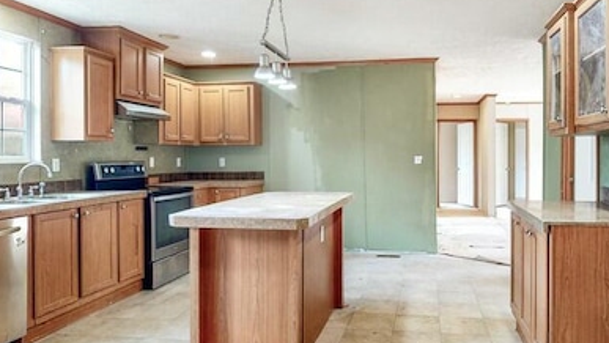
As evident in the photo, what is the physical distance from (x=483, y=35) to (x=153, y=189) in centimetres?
350

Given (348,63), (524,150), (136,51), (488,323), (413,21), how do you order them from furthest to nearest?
(524,150) → (348,63) → (136,51) → (413,21) → (488,323)

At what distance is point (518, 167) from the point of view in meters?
10.1

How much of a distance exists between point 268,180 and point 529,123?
19.3 ft

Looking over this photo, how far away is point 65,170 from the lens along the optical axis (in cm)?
438

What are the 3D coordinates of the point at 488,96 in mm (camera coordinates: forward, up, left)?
(8685, 1408, -3474)

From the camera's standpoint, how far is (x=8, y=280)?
10.3 feet

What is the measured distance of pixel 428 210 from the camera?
5720 mm

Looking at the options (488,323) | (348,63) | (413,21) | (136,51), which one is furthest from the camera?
(348,63)

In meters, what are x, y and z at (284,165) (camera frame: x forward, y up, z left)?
(6.22, 0.07, 0.23)

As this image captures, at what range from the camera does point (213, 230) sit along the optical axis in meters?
2.71

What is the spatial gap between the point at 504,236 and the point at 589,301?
5.01 meters

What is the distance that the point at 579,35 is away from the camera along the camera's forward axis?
247 cm

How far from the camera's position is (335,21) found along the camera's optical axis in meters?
4.17

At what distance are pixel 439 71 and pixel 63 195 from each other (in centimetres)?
462

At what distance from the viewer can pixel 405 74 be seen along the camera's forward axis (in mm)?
5718

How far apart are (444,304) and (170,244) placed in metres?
2.65

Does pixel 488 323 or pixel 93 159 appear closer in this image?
pixel 488 323

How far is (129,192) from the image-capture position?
171 inches

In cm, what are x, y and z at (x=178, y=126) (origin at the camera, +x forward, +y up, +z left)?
(581, 52, 142)

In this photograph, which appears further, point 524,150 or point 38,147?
point 524,150

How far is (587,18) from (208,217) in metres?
2.22

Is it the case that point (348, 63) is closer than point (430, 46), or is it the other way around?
point (430, 46)
